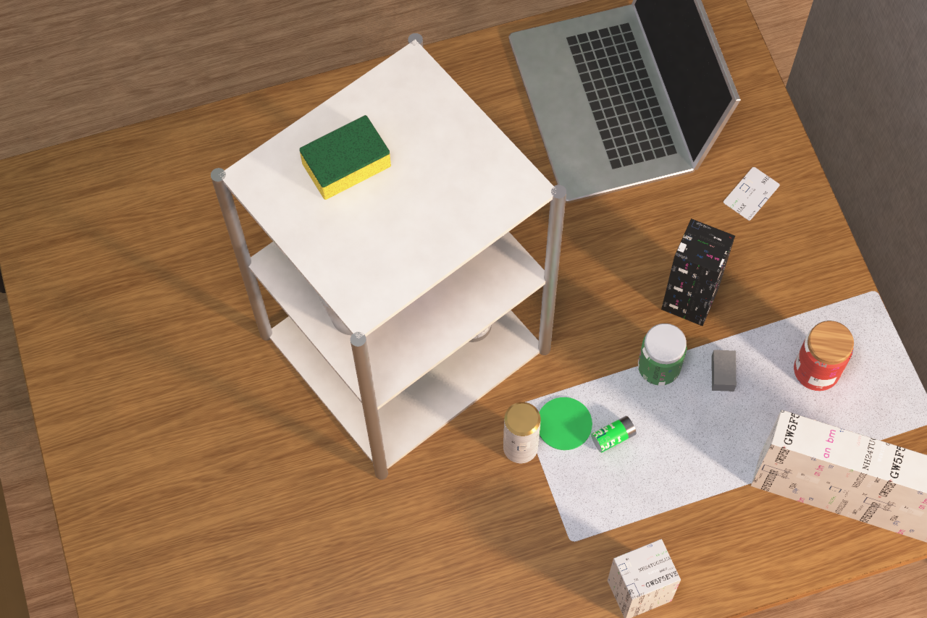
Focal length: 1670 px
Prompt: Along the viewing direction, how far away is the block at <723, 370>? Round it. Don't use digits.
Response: two hundred fifty-seven centimetres

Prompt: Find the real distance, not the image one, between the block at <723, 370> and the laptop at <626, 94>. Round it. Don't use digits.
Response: fifty-two centimetres

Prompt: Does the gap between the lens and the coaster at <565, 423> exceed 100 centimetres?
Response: yep

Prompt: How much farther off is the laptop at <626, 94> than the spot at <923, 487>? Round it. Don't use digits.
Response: forty-seven centimetres

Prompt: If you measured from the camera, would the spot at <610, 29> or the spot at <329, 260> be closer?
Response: the spot at <329, 260>

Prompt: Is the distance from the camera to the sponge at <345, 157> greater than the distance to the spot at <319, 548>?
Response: nope

